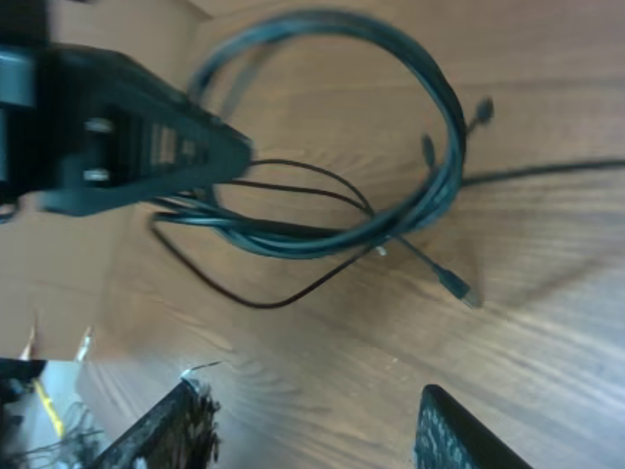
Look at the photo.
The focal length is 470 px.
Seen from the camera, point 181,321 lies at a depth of 75 centimeters.
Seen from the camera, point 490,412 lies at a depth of 38 centimeters.
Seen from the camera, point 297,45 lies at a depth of 72 centimeters.
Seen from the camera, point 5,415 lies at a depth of 323 centimeters.
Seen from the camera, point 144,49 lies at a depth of 93 centimeters.
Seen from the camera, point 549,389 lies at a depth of 36 centimeters.
